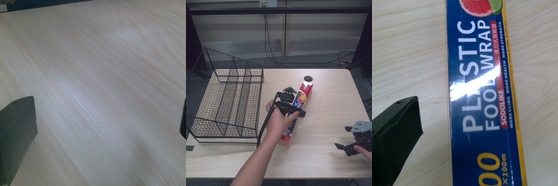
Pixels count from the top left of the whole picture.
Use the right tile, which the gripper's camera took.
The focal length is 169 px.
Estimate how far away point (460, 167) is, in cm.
10.7
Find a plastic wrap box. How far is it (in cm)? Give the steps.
Pixel: (483, 101)
Edge pixels: (450, 94), (515, 91)
Apparent size = √((515 − 450)² + (94 − 91)²) = 65 px
True size ≈ 4.8 cm
Distance from the camera = focal length × true size ÷ apparent size = 169 × 4.8 ÷ 65 = 12.5 cm
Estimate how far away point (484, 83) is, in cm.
12.2
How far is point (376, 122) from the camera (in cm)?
6.8
